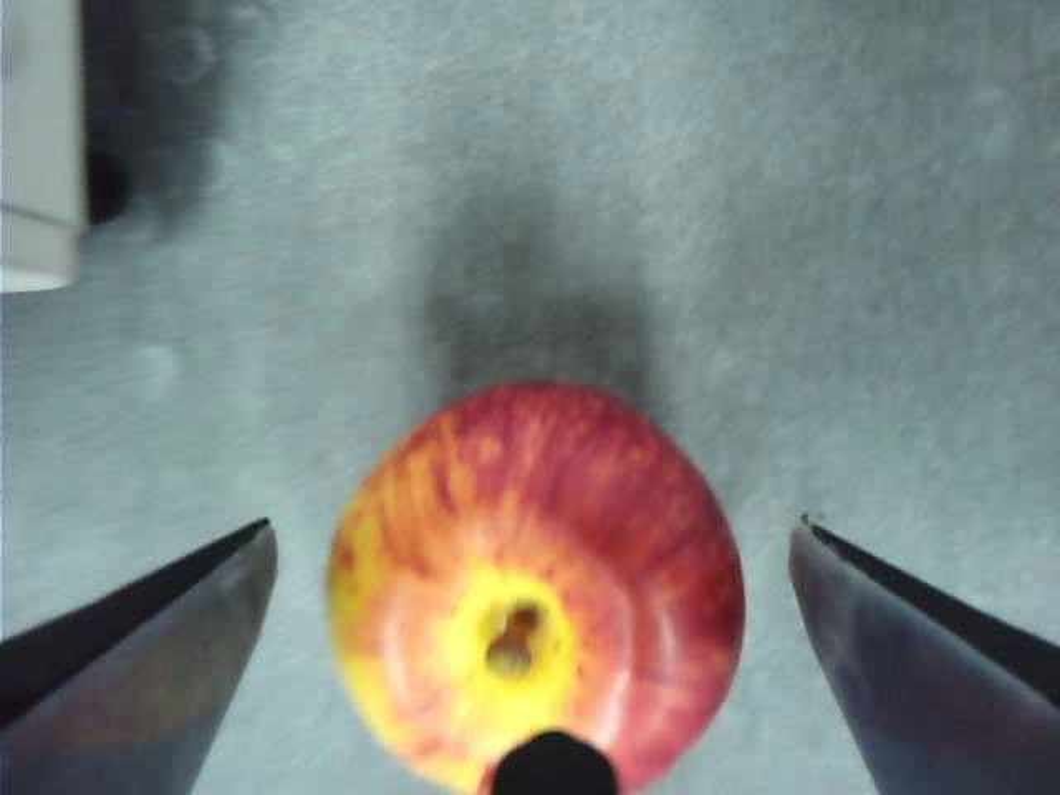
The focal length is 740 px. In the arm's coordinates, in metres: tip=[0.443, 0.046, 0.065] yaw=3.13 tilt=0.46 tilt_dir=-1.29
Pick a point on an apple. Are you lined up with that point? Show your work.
Apple: at (539, 580)
Where the gripper would land: (542, 539)
Offset right in the image: about 0.003 m
Offset up in the image: about -0.003 m
Image right, in the arm's axes = (cos(yaw), sin(yaw)) = (cos(3.13), sin(3.13)) = (-1.000, 0.012)
Image up, in the arm's axes = (-sin(yaw), cos(yaw)) = (-0.012, -1.000)
Move = offset right * image right + offset up * image up = 0.003 * (-1.000, 0.012) + (-0.003) * (-0.012, -1.000) = (-0.003, 0.003) m
New position = tip + move = (0.443, 0.046) + (-0.003, 0.003) = (0.440, 0.049) m
Length of the move = sqrt((-0.003)^2 + 0.003^2) = 0.004 m
Lined up (within 0.02 m)? 0.004 < 0.02, so yes
